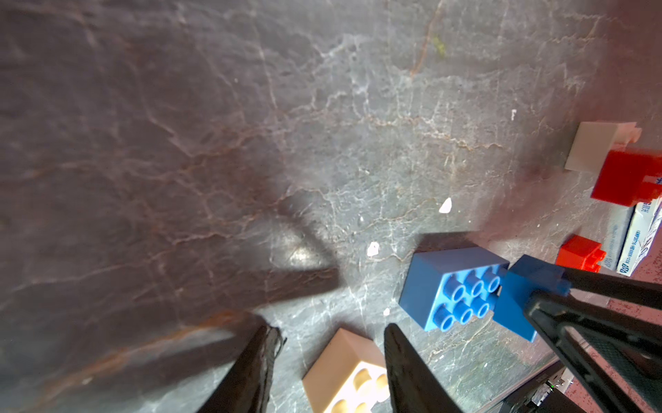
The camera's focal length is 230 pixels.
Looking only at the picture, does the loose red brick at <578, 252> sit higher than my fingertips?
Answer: yes
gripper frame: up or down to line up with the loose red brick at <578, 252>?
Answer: down
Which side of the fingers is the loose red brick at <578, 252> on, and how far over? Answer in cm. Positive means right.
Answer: 23.8
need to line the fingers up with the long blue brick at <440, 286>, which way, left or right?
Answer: right
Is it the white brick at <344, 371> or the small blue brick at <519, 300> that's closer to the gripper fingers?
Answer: white brick
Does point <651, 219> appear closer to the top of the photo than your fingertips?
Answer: yes
